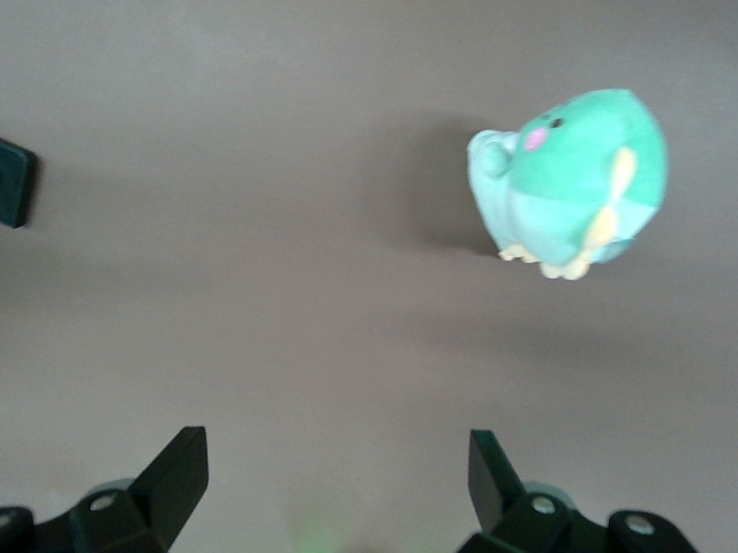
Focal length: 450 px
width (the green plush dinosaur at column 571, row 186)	4.5 in.
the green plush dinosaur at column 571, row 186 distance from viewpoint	11.6 in.
